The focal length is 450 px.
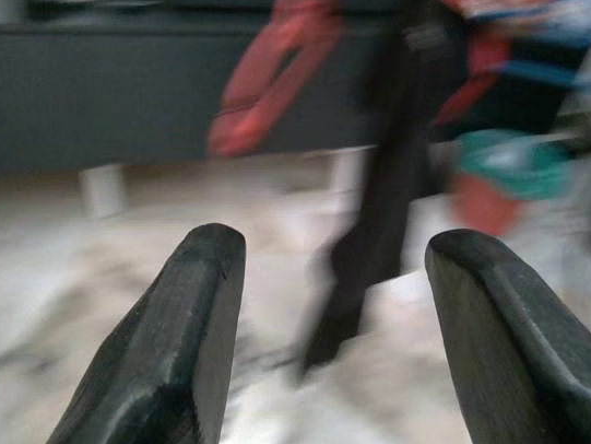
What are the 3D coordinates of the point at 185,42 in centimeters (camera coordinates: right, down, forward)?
(-23.3, -38.0, 94.4)

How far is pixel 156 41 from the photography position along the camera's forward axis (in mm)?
933

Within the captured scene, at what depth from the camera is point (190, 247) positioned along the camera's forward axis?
8.1 cm

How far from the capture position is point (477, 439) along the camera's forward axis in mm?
76

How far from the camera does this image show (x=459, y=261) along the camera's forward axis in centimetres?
8.3

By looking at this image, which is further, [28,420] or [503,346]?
[28,420]

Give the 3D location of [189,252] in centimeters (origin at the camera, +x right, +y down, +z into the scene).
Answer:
(-1.9, 0.6, 7.9)

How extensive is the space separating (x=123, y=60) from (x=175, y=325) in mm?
1016

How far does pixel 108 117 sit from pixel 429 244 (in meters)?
1.059

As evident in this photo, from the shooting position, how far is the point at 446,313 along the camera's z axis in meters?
0.090

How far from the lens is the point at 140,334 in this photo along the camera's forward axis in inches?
2.42

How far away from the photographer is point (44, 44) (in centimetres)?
90.6

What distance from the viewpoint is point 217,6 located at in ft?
3.157

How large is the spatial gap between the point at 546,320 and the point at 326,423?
835 millimetres

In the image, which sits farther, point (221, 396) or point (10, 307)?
point (10, 307)

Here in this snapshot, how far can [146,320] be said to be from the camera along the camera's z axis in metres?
0.063

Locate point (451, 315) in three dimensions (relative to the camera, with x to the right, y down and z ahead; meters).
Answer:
(0.031, 0.018, 0.086)

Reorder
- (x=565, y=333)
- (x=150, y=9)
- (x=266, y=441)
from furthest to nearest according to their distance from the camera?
(x=150, y=9), (x=266, y=441), (x=565, y=333)

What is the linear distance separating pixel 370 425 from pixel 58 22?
0.991 meters

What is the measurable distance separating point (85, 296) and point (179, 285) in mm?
1012

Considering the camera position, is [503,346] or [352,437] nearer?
[503,346]

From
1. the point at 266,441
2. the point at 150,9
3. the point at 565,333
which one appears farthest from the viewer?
the point at 150,9

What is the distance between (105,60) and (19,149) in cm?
30.4
